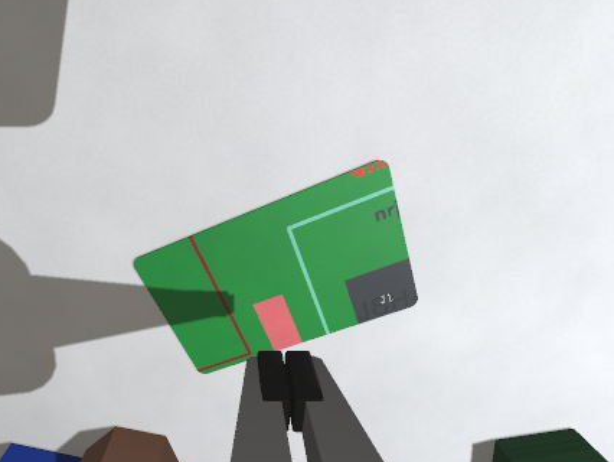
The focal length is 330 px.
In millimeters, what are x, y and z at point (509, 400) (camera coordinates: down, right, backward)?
(72, 82, -151)

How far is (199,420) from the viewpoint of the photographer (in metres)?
0.128

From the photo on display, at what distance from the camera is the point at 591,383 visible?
15.4 centimetres

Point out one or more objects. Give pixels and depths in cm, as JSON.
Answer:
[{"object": "card", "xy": [286, 270], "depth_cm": 11.2}]

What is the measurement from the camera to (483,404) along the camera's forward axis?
0.150 meters

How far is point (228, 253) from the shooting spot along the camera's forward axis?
0.347 ft

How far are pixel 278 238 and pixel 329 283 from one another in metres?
0.024

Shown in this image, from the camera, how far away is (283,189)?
104mm

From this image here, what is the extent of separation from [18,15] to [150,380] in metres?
0.121

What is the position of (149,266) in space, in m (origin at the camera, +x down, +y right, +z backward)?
(0.012, -0.053, -0.102)

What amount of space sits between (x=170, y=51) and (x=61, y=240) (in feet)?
0.216

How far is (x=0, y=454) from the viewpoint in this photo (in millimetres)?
117

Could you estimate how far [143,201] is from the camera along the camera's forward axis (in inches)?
3.79

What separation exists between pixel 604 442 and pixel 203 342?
18.7 cm

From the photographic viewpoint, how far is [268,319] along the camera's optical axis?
0.117 meters
